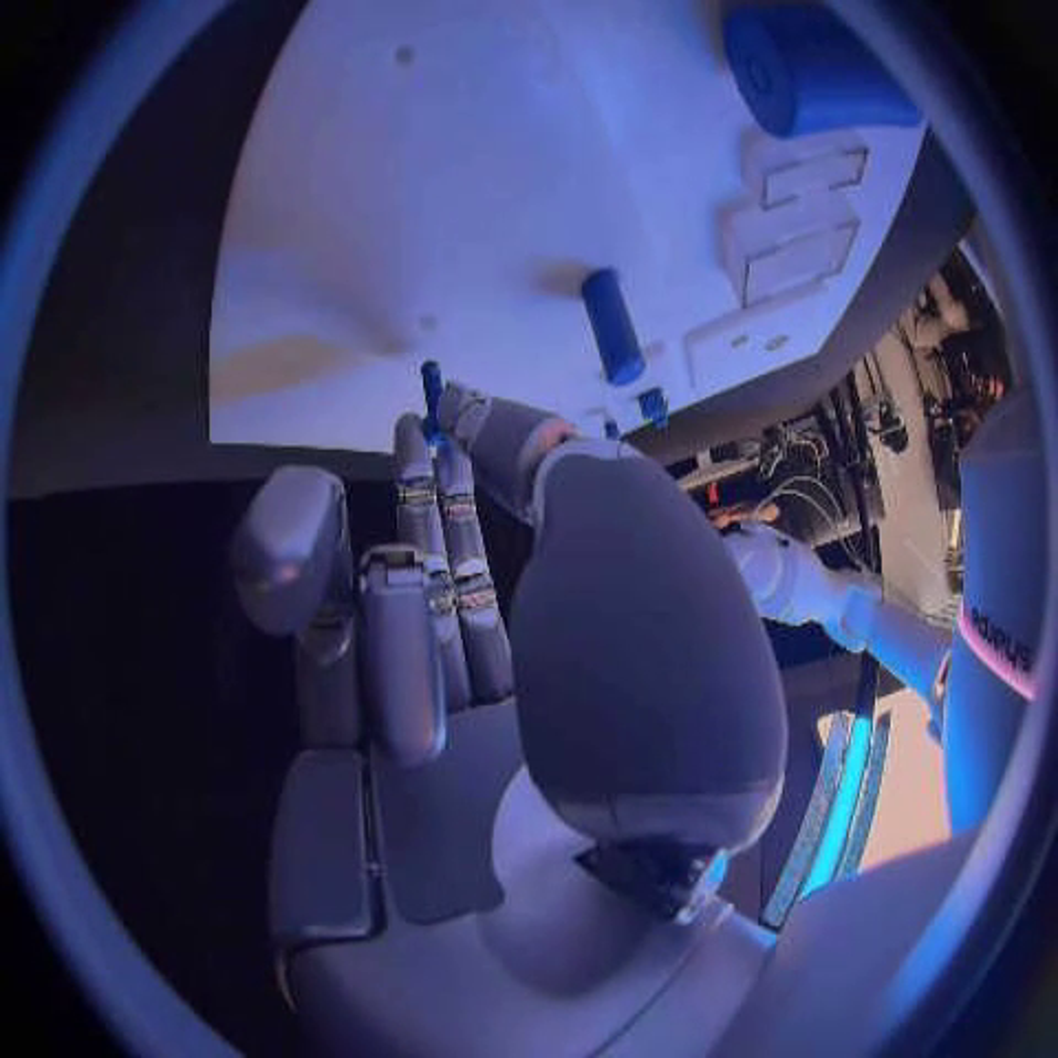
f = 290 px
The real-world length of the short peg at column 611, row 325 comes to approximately 4.3 cm.
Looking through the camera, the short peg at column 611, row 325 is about 9.9 cm away.
